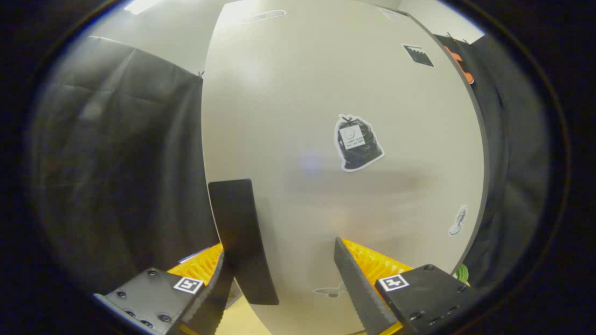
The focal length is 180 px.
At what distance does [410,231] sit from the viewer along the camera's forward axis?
0.15 meters

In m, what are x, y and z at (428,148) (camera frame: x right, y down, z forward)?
(0.140, -0.024, 0.150)

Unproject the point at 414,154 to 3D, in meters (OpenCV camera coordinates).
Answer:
(0.118, -0.016, 0.152)

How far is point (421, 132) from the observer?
0.15 meters

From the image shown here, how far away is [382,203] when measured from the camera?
0.15m

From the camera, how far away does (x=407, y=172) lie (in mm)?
151

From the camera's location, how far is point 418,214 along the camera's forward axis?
0.15 m

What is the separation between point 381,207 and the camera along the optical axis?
152 millimetres

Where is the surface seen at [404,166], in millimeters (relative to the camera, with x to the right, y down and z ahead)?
(105, -2, 152)

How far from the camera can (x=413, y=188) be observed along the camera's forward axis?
150 mm

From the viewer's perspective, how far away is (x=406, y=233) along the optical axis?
0.15 metres

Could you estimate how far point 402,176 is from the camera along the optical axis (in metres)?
0.15
